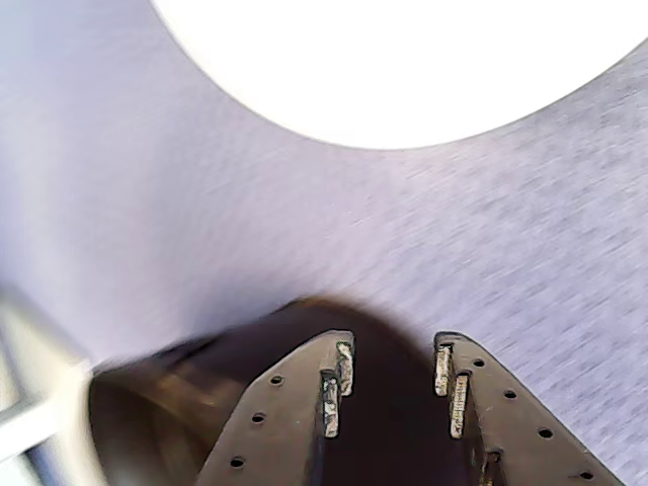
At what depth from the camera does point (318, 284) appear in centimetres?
24.1

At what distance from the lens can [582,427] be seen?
186 mm

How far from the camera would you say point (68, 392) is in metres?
0.432

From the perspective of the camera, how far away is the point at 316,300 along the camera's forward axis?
245 mm

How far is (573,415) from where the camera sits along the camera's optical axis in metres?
0.188

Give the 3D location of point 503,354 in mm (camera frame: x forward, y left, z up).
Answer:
(200, -52, -43)

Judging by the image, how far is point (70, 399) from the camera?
434 mm

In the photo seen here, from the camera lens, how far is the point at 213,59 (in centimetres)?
20.0

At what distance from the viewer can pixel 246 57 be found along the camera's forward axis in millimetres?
196

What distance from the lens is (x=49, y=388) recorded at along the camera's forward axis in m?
0.456
